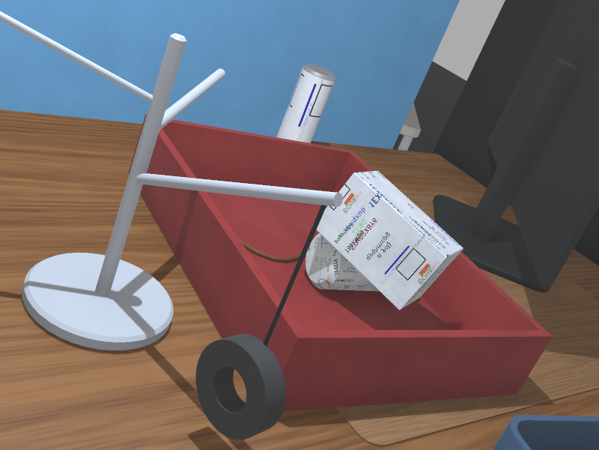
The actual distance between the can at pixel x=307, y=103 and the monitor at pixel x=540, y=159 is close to 34.3 centimetres.
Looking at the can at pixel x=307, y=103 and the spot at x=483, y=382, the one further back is the can at pixel x=307, y=103.
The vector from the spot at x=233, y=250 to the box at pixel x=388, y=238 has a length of 16.0 centimetres.
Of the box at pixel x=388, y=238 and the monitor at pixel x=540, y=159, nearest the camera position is the box.
